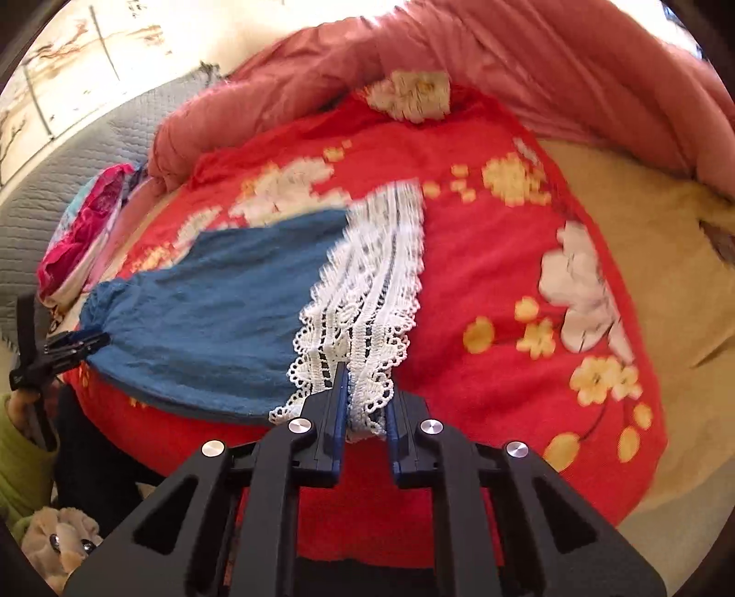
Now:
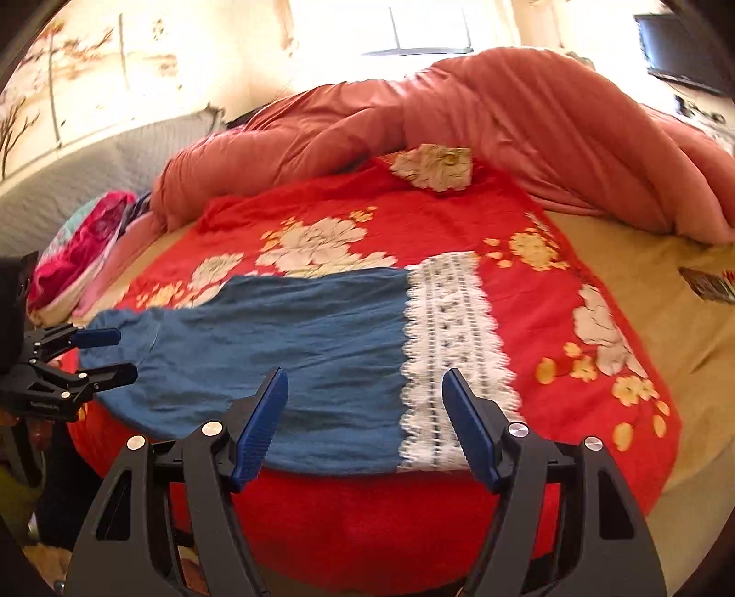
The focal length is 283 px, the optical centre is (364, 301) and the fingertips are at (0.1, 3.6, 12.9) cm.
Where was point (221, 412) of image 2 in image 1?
[166, 364]
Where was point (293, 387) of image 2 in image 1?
[220, 339]
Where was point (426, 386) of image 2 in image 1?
[317, 331]
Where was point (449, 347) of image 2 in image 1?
[353, 289]
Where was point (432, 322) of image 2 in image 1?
[350, 263]
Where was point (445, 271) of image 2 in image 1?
[383, 206]
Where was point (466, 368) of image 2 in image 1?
[358, 310]
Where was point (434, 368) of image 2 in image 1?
[327, 311]
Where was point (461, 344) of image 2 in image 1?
[366, 285]
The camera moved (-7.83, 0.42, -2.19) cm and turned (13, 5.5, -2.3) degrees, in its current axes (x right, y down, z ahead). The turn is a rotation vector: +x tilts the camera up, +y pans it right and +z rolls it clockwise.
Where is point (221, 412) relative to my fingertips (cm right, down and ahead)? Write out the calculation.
Match in image 1: (166, 364)
Lens distortion: too large to triangulate
Depth: about 17.6 cm
Right of the camera: about -10.5 cm
Down from the camera: about 8.1 cm
From the fingertips = (right, down, depth) - fingertips = (-10.5, 8.1, 17.6) - (0.1, 3.6, 12.9) = (-10.6, 4.5, 4.7) cm
Between the fingers? no
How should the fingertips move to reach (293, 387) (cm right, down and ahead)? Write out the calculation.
Match in image 1: (220, 339)
Lens distortion: too large to triangulate
Depth: about 19.3 cm
Right of the camera: about -5.1 cm
Down from the camera: about 6.2 cm
From the fingertips = (right, down, depth) - fingertips = (-5.1, 6.2, 19.3) - (0.1, 3.6, 12.9) = (-5.2, 2.6, 6.4) cm
Between the fingers? no
